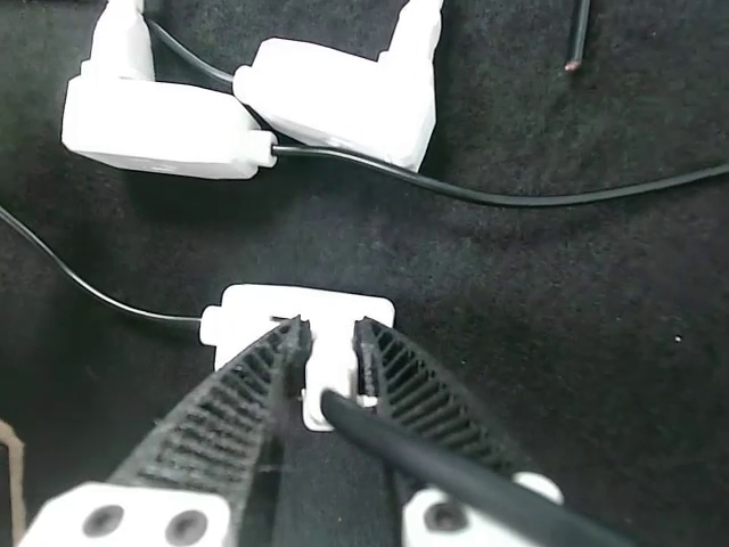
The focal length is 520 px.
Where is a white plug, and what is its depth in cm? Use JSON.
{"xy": [327, 97], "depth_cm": 13.4}
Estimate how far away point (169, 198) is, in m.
0.164
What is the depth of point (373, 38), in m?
0.155
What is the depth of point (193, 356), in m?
0.163
